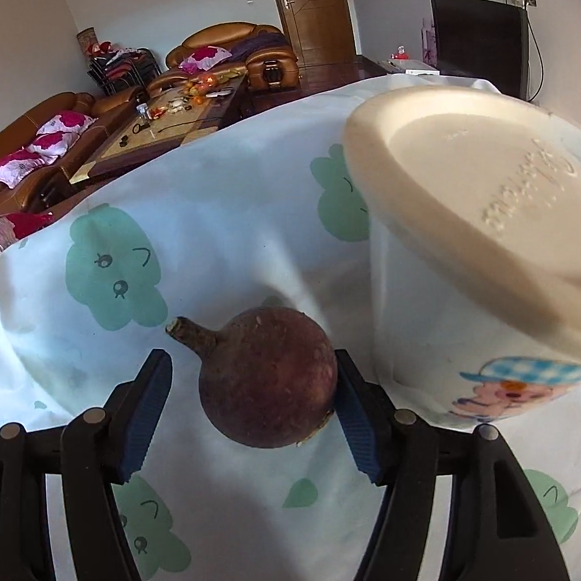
Input: How far away from the viewer does the round maroon stemmed fruit at (268,381) sit? Tell me briefly.
Output: Depth: 3.5 inches.
Input: how wide would u say the round maroon stemmed fruit at (268,381) is
Tell me briefly.
Output: Best guess: 1.8 inches.
